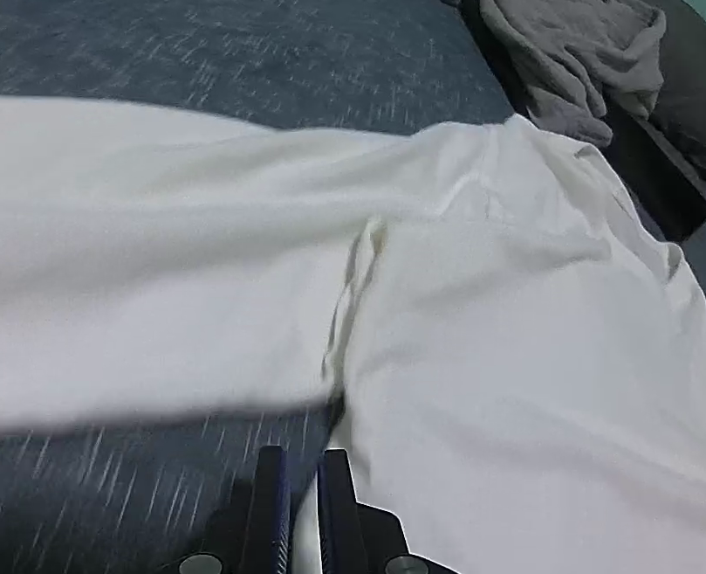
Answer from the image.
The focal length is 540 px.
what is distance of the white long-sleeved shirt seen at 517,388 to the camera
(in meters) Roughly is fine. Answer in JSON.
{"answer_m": 0.21}
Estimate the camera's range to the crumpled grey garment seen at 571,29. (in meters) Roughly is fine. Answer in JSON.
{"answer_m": 0.50}
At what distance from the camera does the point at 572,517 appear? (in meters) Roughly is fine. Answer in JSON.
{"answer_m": 0.20}
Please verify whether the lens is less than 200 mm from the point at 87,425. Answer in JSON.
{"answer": true}
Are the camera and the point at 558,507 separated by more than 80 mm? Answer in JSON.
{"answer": true}
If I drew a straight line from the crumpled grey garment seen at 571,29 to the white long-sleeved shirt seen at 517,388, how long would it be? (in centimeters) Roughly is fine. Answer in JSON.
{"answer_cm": 46}
